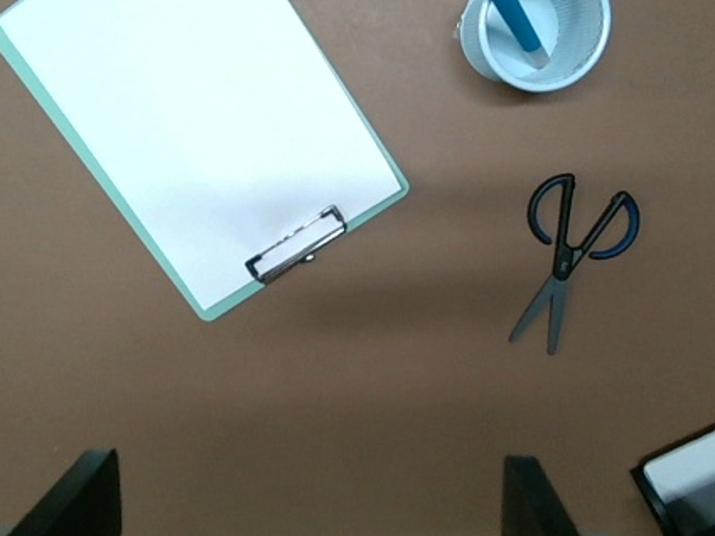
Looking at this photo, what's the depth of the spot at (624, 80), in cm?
Depth: 53.1 cm.
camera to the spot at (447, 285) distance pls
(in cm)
About 58.2 cm from the camera.
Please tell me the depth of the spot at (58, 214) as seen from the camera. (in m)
About 0.570 m.
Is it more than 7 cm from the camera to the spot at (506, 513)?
Yes
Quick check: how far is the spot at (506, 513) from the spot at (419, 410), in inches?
It's about 18.7 in.
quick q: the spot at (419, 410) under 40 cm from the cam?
No
